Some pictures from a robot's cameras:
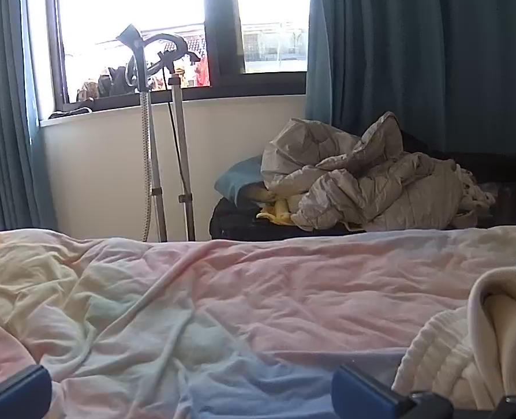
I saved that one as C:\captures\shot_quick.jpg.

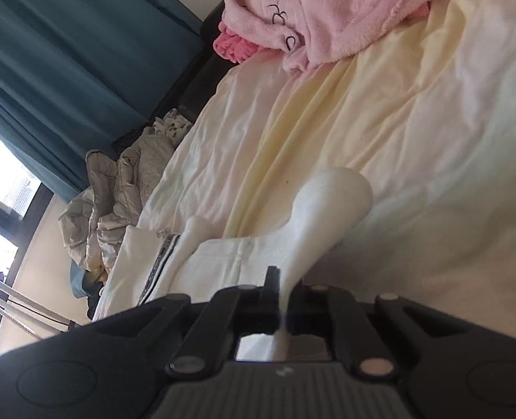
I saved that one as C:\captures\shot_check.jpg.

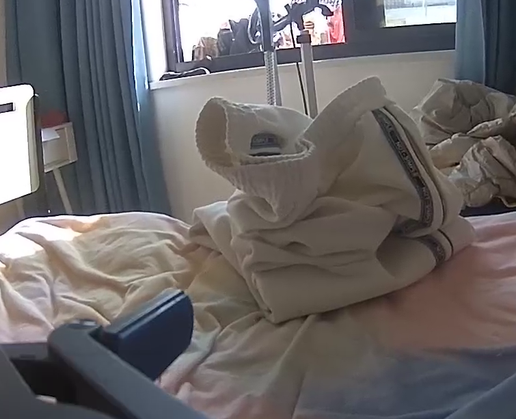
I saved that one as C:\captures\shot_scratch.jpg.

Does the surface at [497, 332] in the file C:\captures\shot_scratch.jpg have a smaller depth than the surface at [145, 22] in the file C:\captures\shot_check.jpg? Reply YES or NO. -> YES.
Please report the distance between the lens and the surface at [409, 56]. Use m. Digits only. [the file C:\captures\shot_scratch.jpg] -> 1.68
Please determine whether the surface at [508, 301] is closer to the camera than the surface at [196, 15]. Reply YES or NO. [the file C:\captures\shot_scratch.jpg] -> YES.
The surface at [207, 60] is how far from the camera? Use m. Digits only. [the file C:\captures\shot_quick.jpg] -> 1.83
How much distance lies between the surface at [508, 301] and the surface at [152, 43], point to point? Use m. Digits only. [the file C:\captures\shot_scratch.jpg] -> 1.83
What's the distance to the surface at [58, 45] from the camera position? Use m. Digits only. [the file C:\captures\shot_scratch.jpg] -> 1.97
